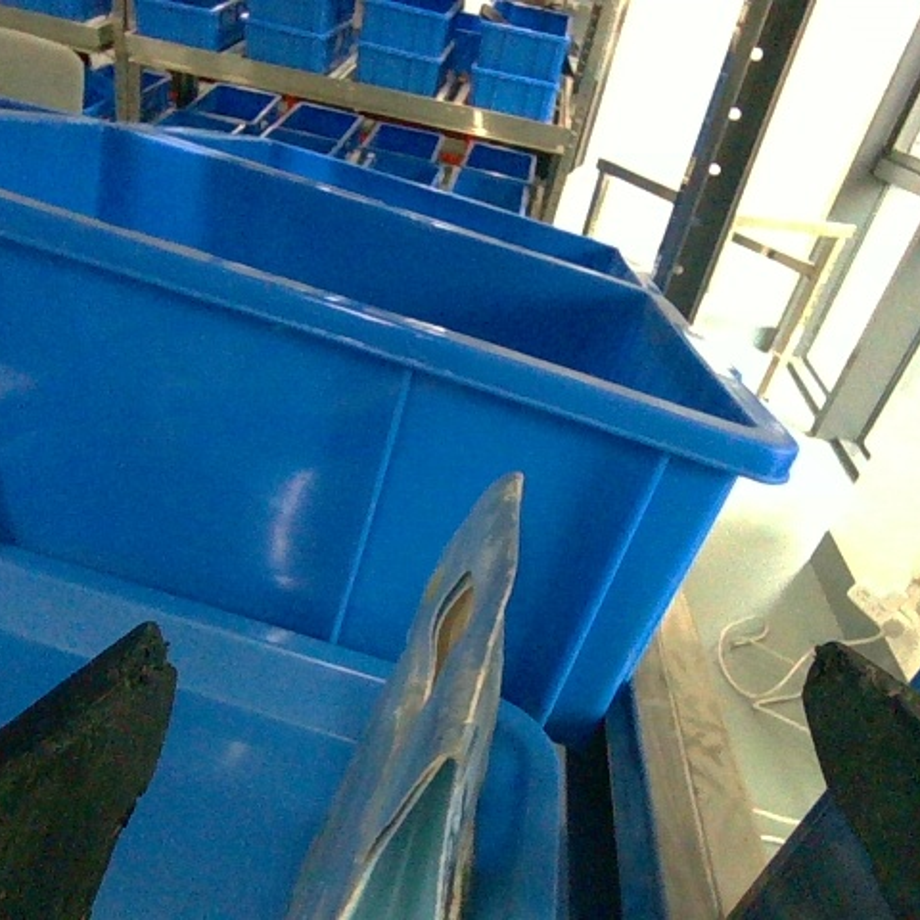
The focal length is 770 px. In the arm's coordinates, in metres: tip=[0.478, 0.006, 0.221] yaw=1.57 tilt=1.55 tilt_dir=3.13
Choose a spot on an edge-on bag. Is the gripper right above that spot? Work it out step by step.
Edge-on bag: pixel (436, 750)
Going straight down, the gripper lands at: (419, 865)
Error right in the picture ≈ 0.000 m
Error up in the picture ≈ 0.012 m
Picture right, in the arm's axes = (cos(yaw), sin(yaw)) = (cos(1.57), sin(1.57)) = (0.001, 1.000)
Picture up, in the arm's axes = (-sin(yaw), cos(yaw)) = (-1.000, 0.001)
Move = error right × picture right + error up × picture up = 0.000 × (0.001, 1.000) + 0.012 × (-1.000, 0.001) = (-0.012, 0.000) m
New position = tip + move = (0.478, 0.006) + (-0.012, 0.000) = (0.466, 0.006) m
Distance to move = √((-0.012)² + 0.000²) = 0.012 m
Lined up (within 0.02 m)? 0.012 < 0.02, so yes
